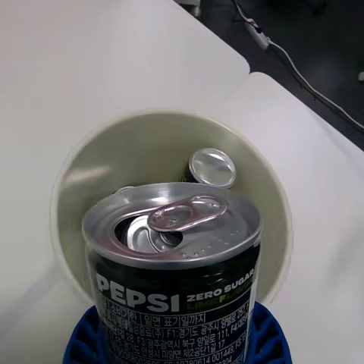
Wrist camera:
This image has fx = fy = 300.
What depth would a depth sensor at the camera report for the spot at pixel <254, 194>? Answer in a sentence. The spot at pixel <254, 194> appears at a camera distance of 312 millimetres.
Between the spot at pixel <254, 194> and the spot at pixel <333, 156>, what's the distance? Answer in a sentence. The spot at pixel <254, 194> and the spot at pixel <333, 156> are 423 millimetres apart.
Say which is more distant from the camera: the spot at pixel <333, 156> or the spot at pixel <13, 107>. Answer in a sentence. Of the spot at pixel <333, 156> and the spot at pixel <13, 107>, the more remote from the camera is the spot at pixel <333, 156>.
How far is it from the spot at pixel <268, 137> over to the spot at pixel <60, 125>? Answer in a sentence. In the real scene, the spot at pixel <268, 137> and the spot at pixel <60, 125> are separated by 401 millimetres, point to point.
